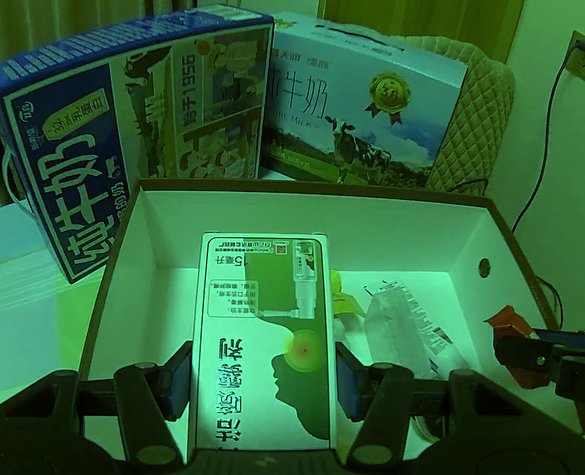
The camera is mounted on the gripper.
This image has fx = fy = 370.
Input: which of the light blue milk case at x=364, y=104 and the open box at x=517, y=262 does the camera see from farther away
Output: The light blue milk case
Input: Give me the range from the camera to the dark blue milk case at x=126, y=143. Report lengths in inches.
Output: Approximately 11.9 inches
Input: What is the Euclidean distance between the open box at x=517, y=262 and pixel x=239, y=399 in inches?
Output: Approximately 11.3 inches
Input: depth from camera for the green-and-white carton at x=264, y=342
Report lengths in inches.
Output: Approximately 5.2 inches
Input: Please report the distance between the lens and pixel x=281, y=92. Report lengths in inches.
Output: Approximately 17.1 inches
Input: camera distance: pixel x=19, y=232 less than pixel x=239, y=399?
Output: No
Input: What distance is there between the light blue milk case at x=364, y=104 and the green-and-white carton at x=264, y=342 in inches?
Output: Approximately 13.3 inches
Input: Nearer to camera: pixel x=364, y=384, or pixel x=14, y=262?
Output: Pixel x=364, y=384
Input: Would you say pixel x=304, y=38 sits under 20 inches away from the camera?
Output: Yes
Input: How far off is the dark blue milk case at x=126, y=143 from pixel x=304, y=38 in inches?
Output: Approximately 9.0 inches
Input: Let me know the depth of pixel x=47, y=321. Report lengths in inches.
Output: Approximately 12.1 inches
